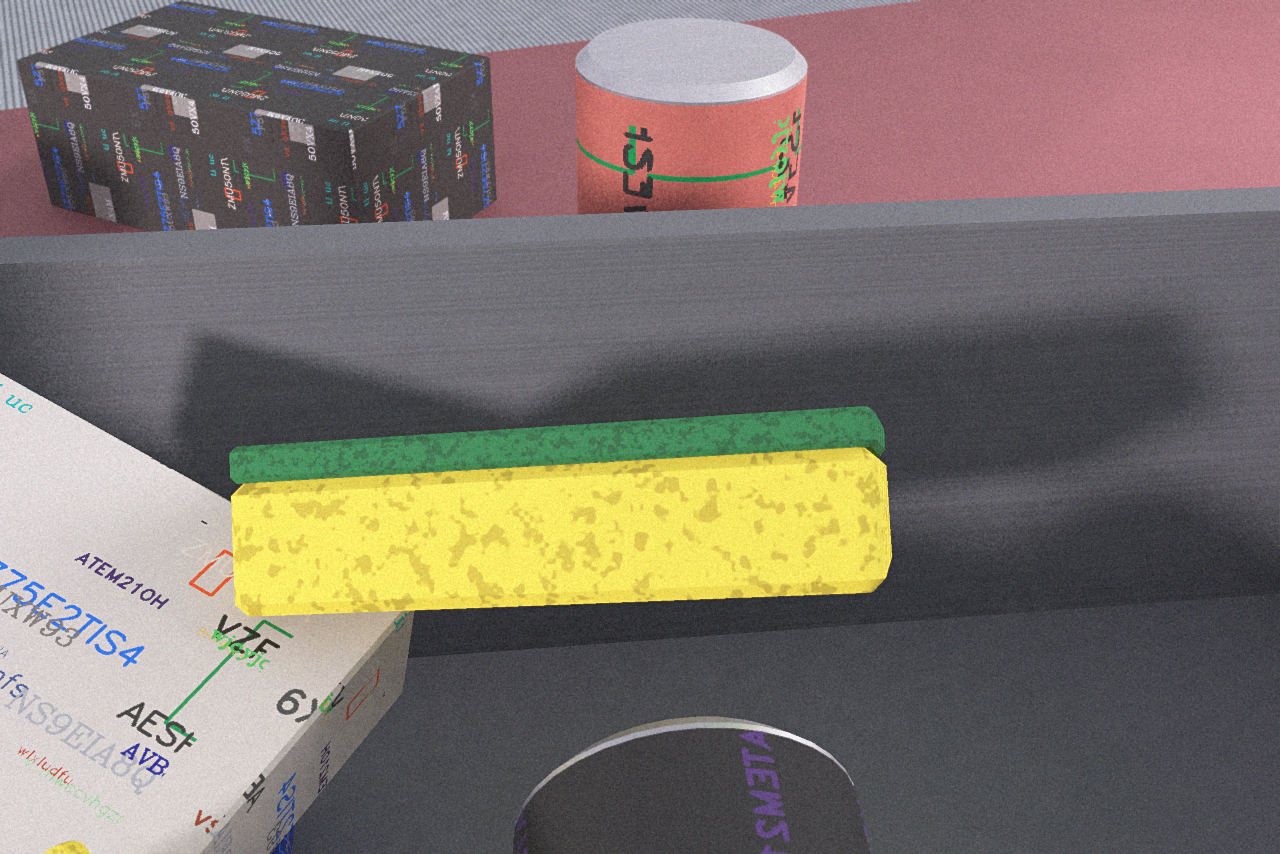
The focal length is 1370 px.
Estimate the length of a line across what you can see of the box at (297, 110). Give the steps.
Actual size ~ 19.0 cm
Opposite edges: (31, 121), (491, 103)
Size in pixels = sqrt((491 - 31)**2 + (121 - 103)**2) = 460 px
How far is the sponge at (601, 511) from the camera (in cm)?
21.7
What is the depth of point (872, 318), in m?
0.315
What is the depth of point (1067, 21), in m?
0.831
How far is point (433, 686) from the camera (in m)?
0.346
